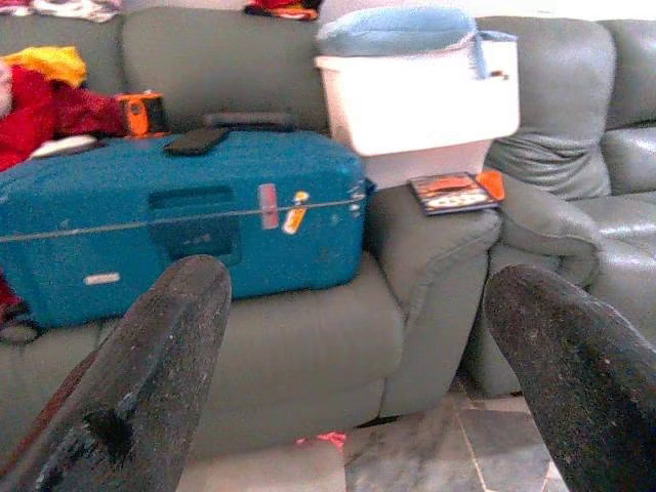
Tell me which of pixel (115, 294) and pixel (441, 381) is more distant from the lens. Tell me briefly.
Looking at pixel (115, 294) and pixel (441, 381), the one further back is pixel (441, 381).
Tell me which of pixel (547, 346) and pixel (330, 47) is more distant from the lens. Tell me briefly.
Looking at pixel (547, 346) and pixel (330, 47), the one further back is pixel (330, 47).
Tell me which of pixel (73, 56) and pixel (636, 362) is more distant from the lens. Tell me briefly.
Looking at pixel (73, 56) and pixel (636, 362), the one further back is pixel (73, 56).
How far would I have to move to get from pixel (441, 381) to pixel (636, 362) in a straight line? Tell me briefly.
In the real scene, pixel (441, 381) and pixel (636, 362) are separated by 97cm, point to point.
